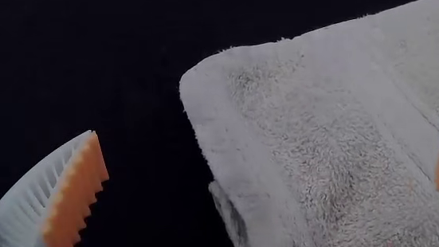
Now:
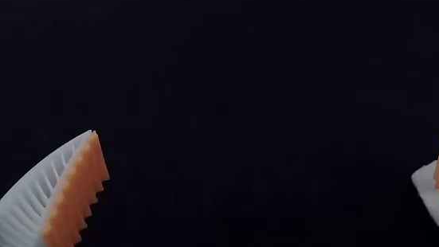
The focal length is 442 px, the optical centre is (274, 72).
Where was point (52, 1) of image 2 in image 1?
out of view
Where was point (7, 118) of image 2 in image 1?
out of view
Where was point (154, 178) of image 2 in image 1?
[52, 30]
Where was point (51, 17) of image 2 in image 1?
out of view
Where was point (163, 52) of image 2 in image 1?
out of view
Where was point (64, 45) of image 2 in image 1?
out of view
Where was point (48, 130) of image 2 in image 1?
out of view
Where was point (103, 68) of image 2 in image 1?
out of view
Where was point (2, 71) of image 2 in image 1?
out of view
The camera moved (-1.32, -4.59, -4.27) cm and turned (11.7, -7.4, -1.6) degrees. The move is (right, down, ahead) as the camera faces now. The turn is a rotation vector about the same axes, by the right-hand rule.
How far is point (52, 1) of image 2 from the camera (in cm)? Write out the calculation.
In image 1: out of view, so can't triangulate
Estimated depth ≈ 36.3 cm
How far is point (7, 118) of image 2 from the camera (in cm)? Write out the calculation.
In image 1: out of view, so can't triangulate
Estimated depth ≈ 27.3 cm
